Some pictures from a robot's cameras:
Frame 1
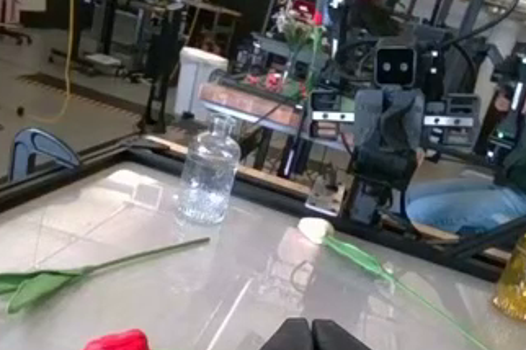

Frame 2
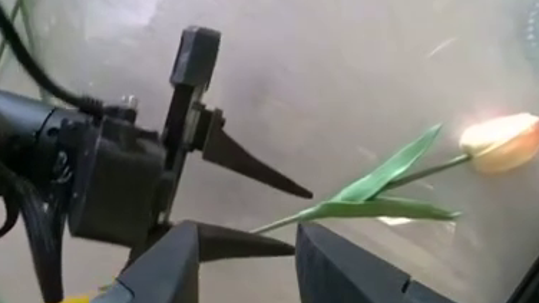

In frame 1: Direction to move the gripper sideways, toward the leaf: left.
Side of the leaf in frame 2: right.
